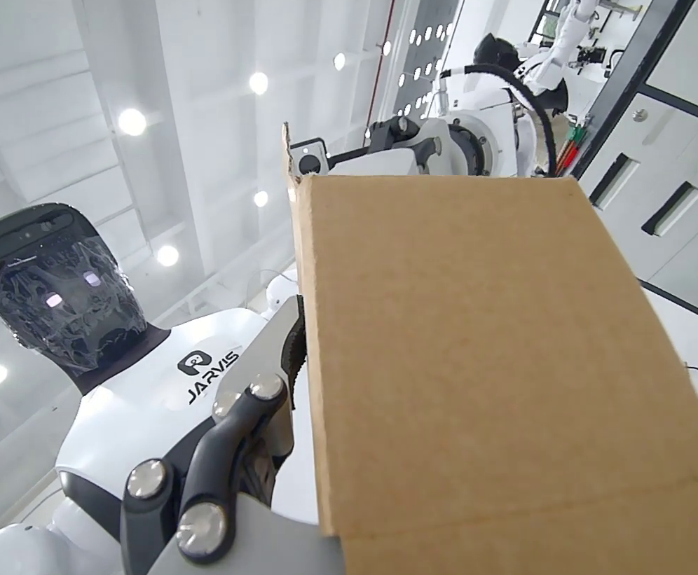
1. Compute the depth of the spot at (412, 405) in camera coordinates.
6.1 cm, roughly.
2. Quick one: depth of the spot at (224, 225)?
Roughly 504.0 cm from the viewpoint.
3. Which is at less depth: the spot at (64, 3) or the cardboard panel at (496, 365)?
the cardboard panel at (496, 365)
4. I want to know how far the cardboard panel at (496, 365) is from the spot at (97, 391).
~46.6 cm
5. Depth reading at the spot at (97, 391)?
The spot at (97, 391) sits about 37.6 cm away.
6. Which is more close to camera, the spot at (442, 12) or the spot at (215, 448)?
The spot at (215, 448).
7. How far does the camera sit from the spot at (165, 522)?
6.1 cm.
